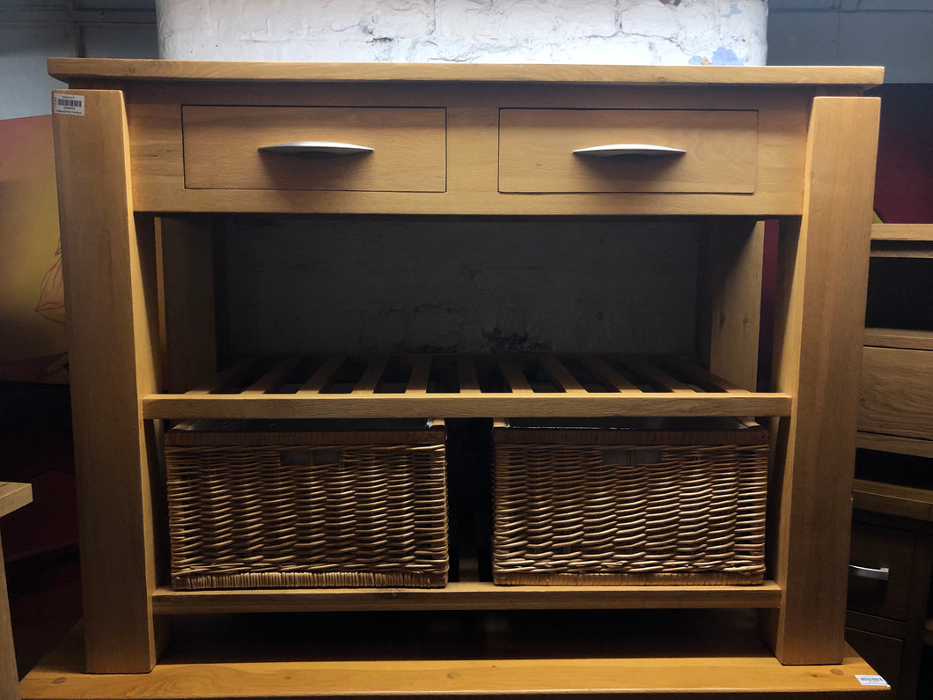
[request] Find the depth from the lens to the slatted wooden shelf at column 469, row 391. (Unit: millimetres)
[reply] Somewhere near 1200 mm.
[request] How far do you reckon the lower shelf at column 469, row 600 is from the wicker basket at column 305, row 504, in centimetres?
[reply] About 26.6 cm.
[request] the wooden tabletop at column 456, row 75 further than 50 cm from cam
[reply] Yes
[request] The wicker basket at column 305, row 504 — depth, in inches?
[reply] 46.3 in from the camera.
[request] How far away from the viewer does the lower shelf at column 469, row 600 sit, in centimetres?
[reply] Maybe 118.1 cm.
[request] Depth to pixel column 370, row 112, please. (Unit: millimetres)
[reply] The depth is 1129 mm.
